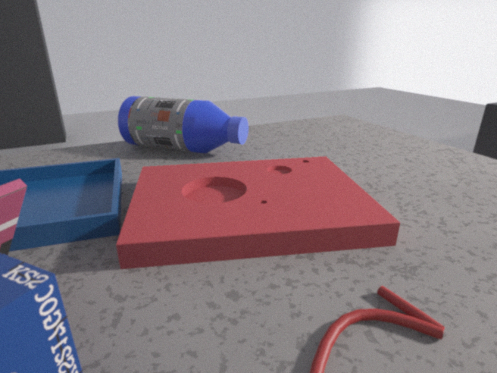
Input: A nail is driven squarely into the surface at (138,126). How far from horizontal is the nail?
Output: 4 deg
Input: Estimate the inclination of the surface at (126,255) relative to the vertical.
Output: 0 deg
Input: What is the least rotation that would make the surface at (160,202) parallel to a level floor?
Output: 0 deg
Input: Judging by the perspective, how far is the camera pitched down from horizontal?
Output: 24 deg
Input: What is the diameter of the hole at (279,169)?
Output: 2.2 cm
